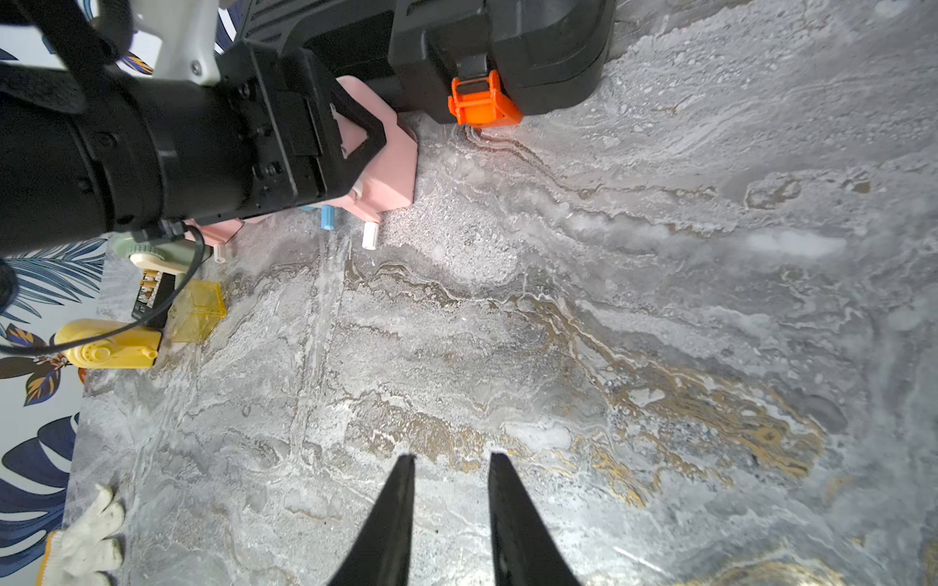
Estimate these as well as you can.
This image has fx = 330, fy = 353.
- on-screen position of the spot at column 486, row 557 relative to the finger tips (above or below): below
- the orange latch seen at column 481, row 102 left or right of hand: right
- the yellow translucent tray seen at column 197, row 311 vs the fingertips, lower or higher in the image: higher
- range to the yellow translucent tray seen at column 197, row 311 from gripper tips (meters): 0.391
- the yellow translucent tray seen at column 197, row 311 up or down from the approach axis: down
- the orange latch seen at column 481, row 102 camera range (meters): 0.211
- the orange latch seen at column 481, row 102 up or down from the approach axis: up
